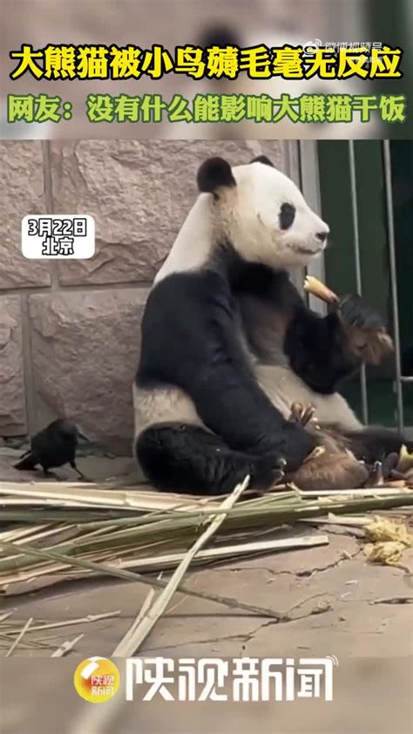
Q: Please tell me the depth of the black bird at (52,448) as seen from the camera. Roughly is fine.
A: 377 cm.
